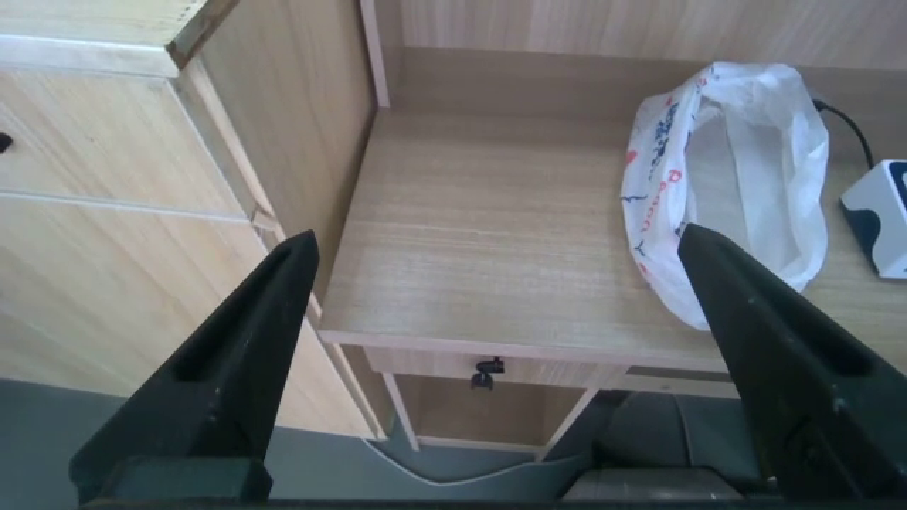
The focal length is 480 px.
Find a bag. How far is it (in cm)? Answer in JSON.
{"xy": [729, 139], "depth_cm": 56.5}
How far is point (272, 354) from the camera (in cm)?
9.9
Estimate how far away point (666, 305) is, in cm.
42.9
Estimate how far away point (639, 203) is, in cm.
45.5
